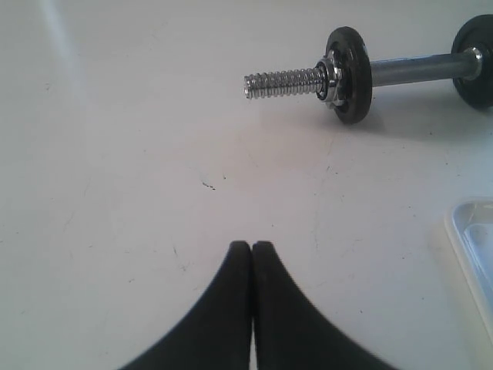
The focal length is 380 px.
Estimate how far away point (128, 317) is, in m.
0.248
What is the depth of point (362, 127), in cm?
39.2
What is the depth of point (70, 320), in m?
0.248
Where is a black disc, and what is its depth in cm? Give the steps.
Position in the image: (347, 42)
Opposite edges: (341, 28), (358, 120)
Apparent size = √((358 - 341)² + (120 - 28)²) = 94 px
Real size ≈ 8.8 cm
Distance = focal length · real size / apparent size = 380 · 8.8 / 94 = 35.6 cm
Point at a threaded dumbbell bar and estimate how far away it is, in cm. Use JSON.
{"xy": [343, 79], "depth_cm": 35.6}
